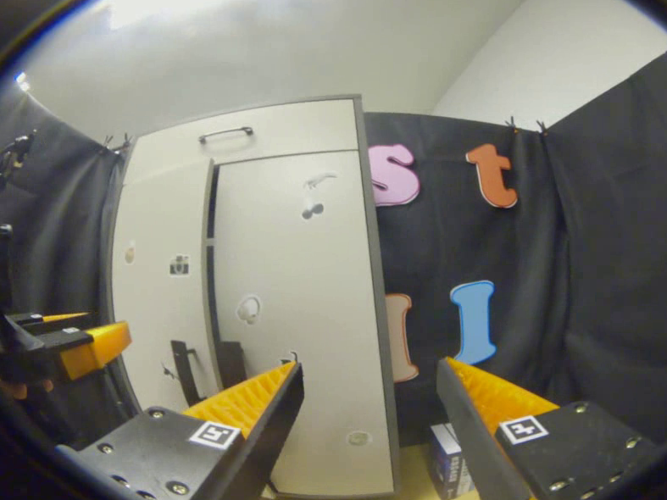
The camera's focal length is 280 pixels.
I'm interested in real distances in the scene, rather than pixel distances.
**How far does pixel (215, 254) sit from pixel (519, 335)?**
0.869 m

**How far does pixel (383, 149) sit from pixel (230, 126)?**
0.492 m

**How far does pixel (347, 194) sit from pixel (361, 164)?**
0.066 m

